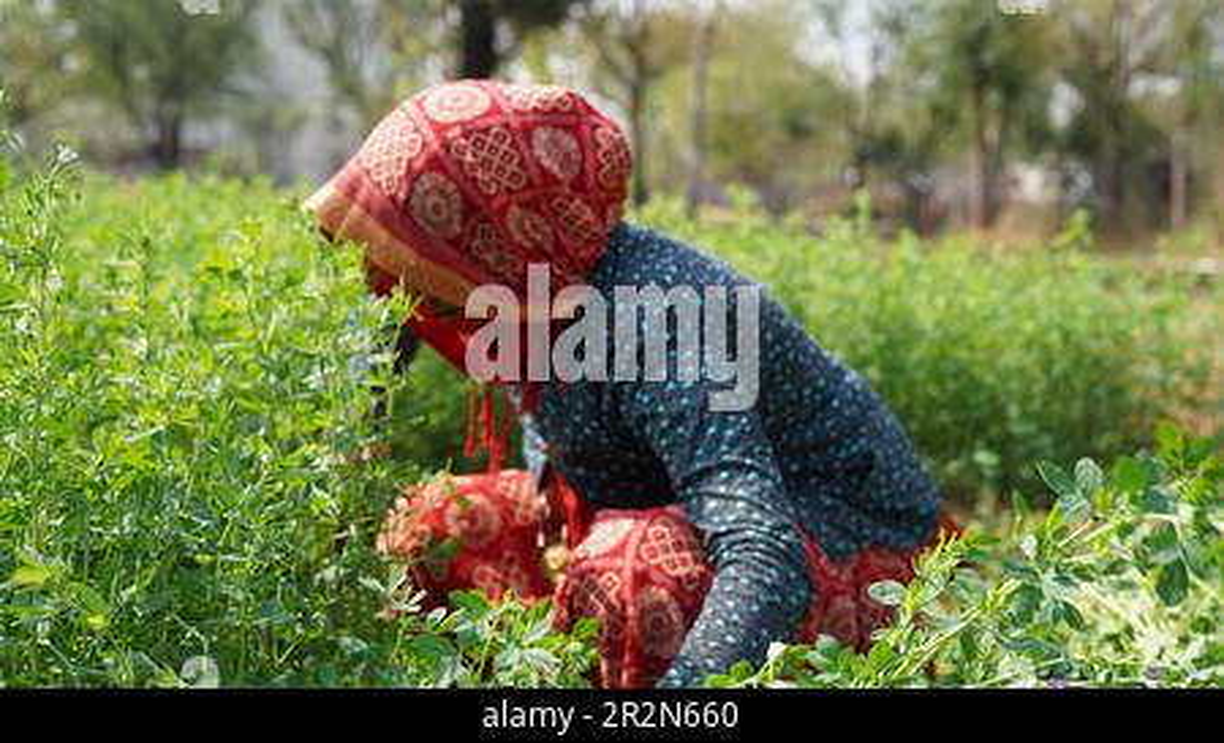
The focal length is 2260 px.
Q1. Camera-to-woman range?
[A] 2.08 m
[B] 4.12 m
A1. [A]

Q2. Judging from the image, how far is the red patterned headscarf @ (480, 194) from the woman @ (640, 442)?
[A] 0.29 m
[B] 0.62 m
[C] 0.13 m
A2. [A]

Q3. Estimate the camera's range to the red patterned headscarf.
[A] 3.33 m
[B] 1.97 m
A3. [B]

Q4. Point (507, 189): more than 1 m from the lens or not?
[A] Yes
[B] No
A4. [A]

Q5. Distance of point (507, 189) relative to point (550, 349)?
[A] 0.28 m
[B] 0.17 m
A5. [B]

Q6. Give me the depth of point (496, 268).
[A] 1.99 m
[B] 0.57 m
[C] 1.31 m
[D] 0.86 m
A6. [A]

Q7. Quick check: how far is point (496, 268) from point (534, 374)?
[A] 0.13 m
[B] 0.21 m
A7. [A]

